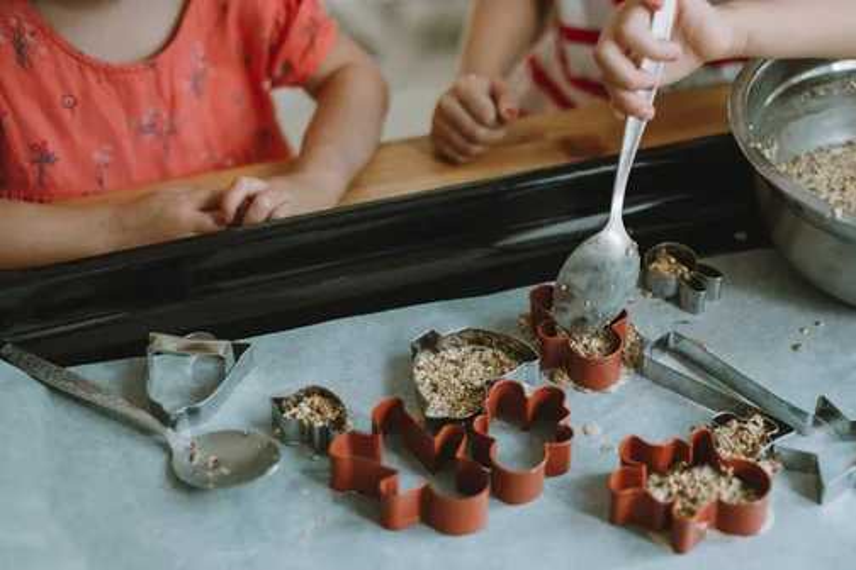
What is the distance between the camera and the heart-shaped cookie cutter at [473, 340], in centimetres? Roughly 80.1cm.
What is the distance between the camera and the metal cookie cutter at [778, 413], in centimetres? Roughly 76.7cm.
